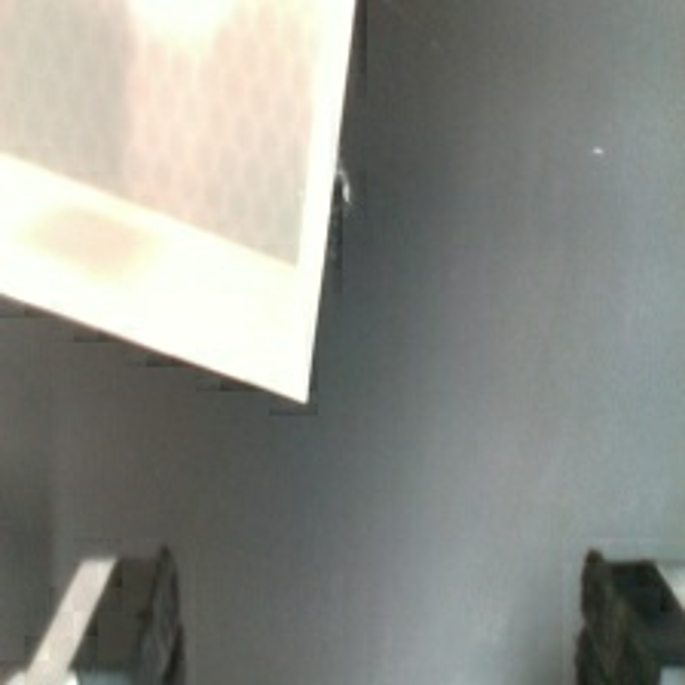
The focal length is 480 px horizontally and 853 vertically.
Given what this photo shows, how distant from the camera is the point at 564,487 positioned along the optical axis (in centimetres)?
15.3

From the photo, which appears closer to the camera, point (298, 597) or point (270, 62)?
point (270, 62)

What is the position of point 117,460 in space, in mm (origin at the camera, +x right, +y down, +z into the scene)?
(-72, 22, 151)

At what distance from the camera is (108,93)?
13.1 centimetres

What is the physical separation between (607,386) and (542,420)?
2.0cm

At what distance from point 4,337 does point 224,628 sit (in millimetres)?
84

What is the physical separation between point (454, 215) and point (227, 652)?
0.110 metres

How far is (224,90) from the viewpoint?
131 millimetres

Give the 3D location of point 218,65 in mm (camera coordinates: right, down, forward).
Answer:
(-35, -41, 130)

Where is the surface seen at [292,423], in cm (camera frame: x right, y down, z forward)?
(-1.7, 1.5, 14.9)

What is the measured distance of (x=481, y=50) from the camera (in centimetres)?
12.9

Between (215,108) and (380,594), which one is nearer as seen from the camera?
(215,108)

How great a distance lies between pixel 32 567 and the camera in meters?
0.159

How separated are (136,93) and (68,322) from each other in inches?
1.75

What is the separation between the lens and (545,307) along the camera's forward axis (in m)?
0.142

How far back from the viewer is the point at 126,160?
0.134 metres

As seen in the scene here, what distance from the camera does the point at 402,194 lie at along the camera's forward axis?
136 mm

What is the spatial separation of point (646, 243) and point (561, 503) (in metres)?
0.051

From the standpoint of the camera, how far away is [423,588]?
0.160m

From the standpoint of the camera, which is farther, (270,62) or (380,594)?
(380,594)
